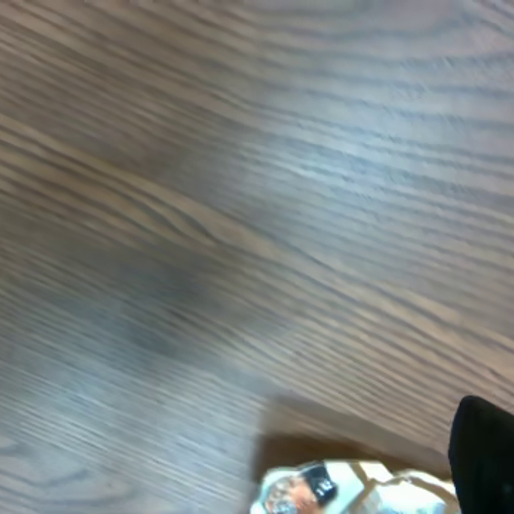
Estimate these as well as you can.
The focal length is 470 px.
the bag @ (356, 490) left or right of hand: right
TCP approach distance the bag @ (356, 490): 102 mm
